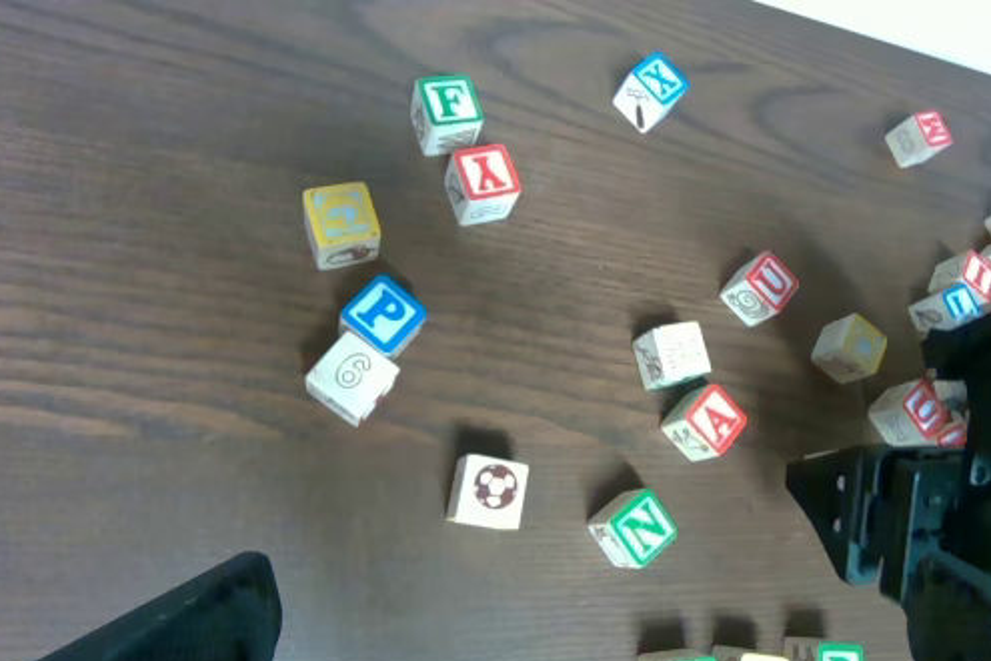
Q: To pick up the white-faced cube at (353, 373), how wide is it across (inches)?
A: approximately 1.2 in
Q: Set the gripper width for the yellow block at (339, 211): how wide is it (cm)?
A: approximately 3.0 cm
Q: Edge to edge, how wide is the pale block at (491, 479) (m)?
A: approximately 0.033 m
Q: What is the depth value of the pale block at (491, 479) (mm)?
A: approximately 304 mm
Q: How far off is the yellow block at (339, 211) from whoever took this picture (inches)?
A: approximately 12.2 in
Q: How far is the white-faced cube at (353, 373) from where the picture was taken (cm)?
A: approximately 29.4 cm
